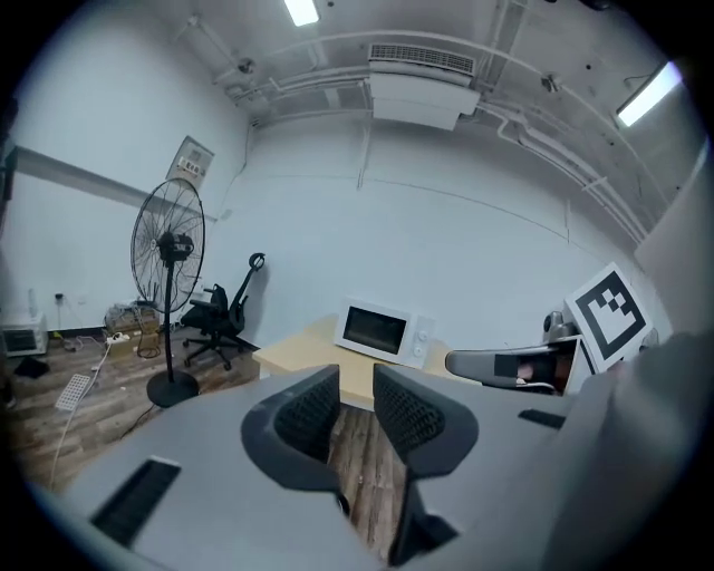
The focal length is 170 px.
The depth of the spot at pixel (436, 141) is 156.1 cm.
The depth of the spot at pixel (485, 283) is 146.1 cm.
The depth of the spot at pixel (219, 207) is 184.9 cm.
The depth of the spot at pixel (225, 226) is 189.7 cm.
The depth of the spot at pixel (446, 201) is 155.2 cm.
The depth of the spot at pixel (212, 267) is 189.6 cm.
